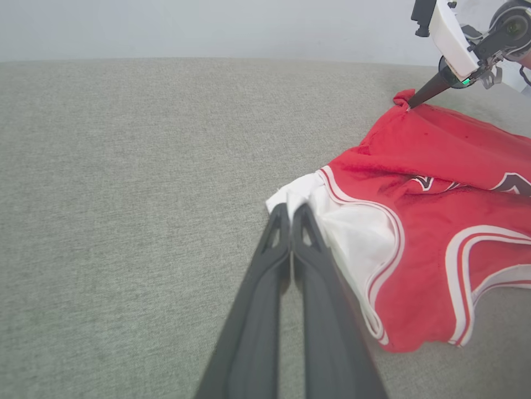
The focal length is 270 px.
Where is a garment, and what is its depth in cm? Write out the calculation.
Position in the image: (458, 215)
Opposite edges: (379, 119), (514, 286)
Size in pixels = sqrt((514 - 379)^2 + (286 - 119)^2) = 215 px
Physical size: about 21.1 cm
Distance = focal length * physical size / size in pixels = 270 * 21.1 / 215 = 26.5 cm
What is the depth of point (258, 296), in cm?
6.5
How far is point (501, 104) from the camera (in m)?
0.473
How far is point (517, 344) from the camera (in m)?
0.200
